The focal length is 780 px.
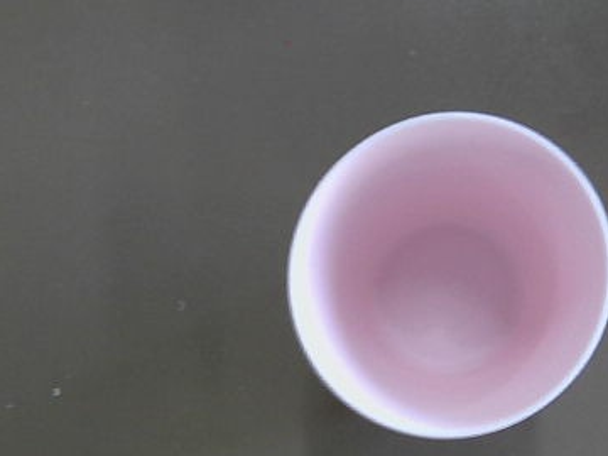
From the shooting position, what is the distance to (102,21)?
0.980 ft

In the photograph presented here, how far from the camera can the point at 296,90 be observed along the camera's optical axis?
0.282 m

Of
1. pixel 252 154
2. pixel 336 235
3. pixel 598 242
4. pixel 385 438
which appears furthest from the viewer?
pixel 252 154

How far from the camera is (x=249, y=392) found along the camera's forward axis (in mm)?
270

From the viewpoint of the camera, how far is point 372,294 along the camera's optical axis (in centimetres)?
26.4

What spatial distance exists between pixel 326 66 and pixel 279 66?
17 millimetres

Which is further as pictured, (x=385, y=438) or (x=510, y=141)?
(x=385, y=438)

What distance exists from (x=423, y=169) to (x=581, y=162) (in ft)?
0.246

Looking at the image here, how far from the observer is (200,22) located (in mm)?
292

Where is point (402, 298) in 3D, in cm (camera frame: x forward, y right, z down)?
(26.4, 3.4, 2.4)

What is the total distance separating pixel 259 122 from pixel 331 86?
2.9 cm

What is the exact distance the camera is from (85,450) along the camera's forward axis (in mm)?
278

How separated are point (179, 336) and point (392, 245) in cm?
8.2

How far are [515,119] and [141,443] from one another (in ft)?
0.566

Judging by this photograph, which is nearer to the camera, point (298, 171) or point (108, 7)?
point (298, 171)

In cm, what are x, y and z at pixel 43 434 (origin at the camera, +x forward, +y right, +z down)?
(28.2, -9.4, 7.5)

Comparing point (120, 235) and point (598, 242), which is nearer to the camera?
point (598, 242)

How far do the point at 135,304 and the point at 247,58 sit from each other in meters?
0.097

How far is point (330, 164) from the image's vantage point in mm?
276

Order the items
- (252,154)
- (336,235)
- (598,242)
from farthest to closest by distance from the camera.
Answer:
(252,154) > (336,235) > (598,242)

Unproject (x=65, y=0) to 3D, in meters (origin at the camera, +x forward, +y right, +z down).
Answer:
(0.302, -0.088, -0.083)

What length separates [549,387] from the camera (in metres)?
0.177

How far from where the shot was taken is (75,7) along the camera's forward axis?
301mm
